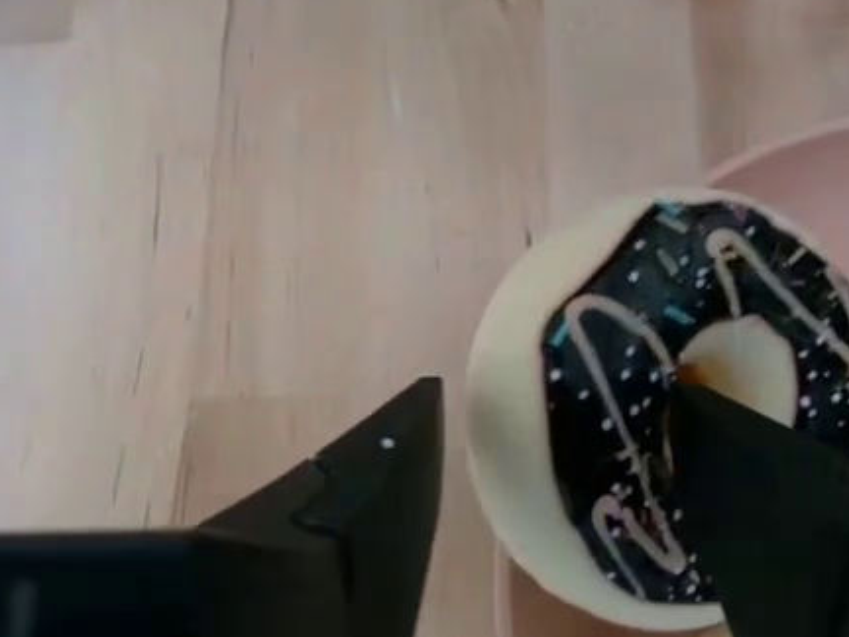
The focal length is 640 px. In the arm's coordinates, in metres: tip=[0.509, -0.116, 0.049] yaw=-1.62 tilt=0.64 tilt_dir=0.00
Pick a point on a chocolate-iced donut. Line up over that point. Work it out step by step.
Chocolate-iced donut: pixel (643, 405)
Where the gripper would land: (561, 414)
Error right in the picture ≈ 0.013 m
Error up in the picture ≈ 0.001 m
Picture right, in the arm's axes = (cos(yaw), sin(yaw)) = (cos(-1.62), sin(-1.62)) = (-0.049, -0.999)
Picture up, in the arm's axes = (-sin(yaw), cos(yaw)) = (0.999, -0.049)
Move = error right * picture right + error up * picture up = 0.013 * (-0.049, -0.999) + 0.001 * (0.999, -0.049) = (0.000, -0.013) m
Goal = tip + move = (0.509, -0.116) + (0.000, -0.013) = (0.509, -0.129) m
Distance to move = sqrt(0.000^2 + (-0.013)^2) = 0.013 m
Lined up to begin with (within 0.02 m)? 0.013 < 0.02, so yes
